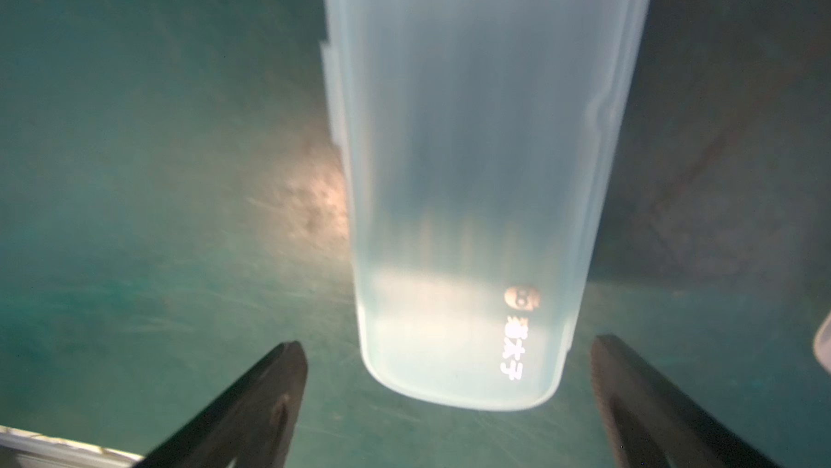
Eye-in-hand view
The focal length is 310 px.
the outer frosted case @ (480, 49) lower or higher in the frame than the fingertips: Higher.
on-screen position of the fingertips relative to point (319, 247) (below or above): Below.
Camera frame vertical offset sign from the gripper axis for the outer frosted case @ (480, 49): Up.
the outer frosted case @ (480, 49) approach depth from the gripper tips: 0.027 m.
